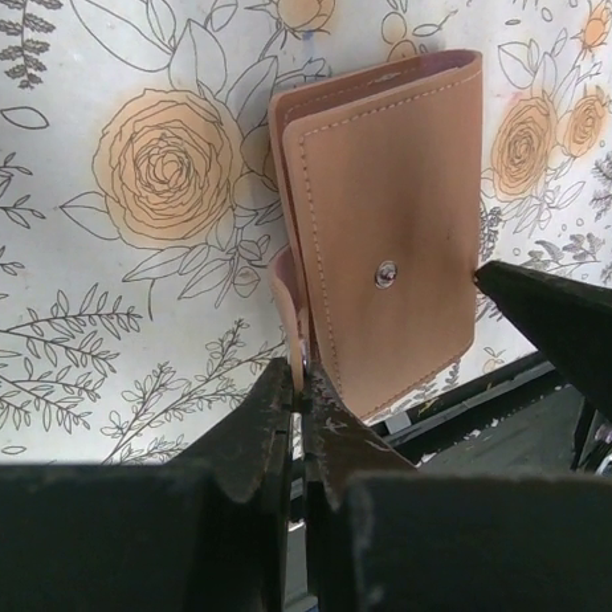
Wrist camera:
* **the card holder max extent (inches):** 4.2
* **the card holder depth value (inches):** 5.9
